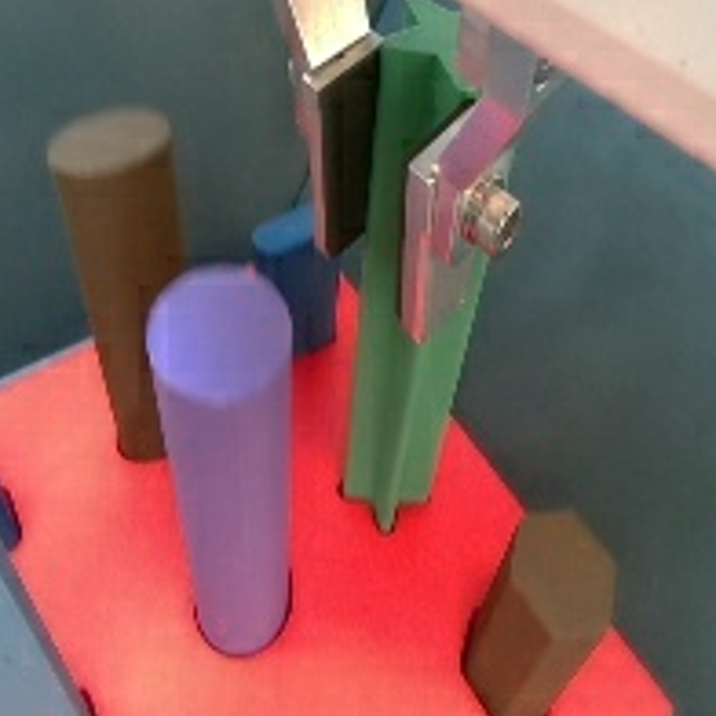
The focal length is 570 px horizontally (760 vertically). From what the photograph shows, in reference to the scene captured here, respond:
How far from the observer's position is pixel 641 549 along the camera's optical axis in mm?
237

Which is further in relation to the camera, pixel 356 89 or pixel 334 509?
pixel 334 509

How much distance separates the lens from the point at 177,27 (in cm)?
29.7

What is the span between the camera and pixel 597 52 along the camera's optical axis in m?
0.064

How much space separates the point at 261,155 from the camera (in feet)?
1.152

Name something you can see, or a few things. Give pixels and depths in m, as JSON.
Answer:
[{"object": "red board", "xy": [381, 673], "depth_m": 0.193}, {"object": "peg", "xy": [414, 381], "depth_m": 0.188}, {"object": "dark brown hexagon", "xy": [546, 622], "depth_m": 0.155}]

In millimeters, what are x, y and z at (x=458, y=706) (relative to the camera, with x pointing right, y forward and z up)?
(34, 190, -89)

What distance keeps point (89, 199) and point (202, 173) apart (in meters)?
0.180

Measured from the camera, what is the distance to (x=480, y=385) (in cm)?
28.8

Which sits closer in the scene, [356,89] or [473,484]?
[356,89]

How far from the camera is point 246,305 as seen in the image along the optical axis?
0.136m

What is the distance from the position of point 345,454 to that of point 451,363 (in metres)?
0.060

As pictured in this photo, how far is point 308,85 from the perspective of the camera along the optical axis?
138mm

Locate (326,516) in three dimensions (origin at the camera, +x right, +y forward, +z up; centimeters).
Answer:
(-1.2, 22.3, -4.7)

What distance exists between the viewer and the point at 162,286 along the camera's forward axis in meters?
0.189

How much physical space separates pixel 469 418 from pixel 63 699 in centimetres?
19.9

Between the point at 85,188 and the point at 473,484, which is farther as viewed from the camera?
the point at 473,484

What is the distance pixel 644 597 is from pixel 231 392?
0.645 feet
